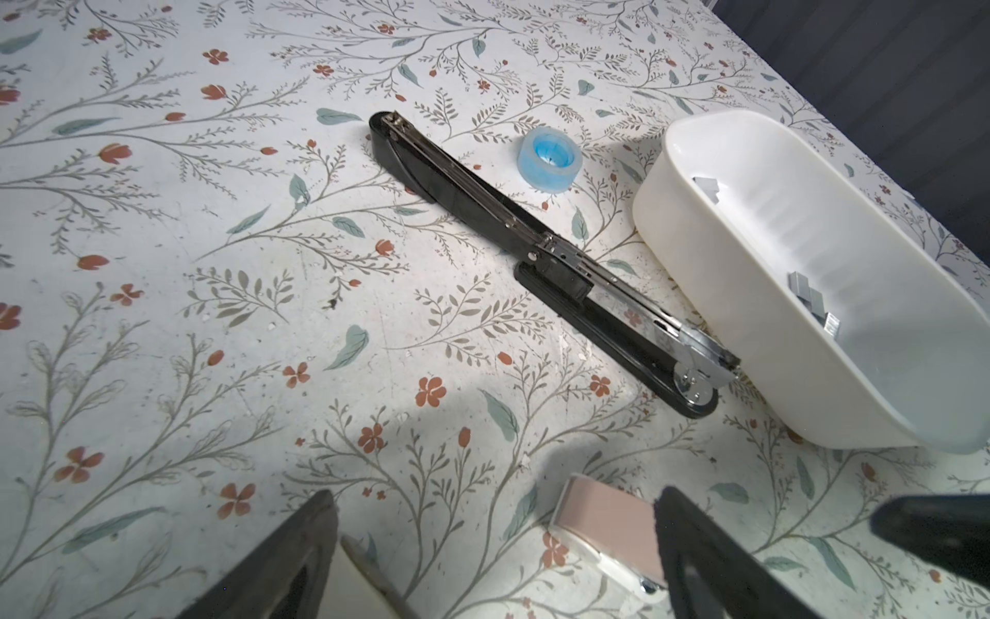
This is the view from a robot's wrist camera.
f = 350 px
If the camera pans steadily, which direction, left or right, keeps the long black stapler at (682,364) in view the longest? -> right
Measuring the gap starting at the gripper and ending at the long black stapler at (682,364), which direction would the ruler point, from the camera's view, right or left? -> right
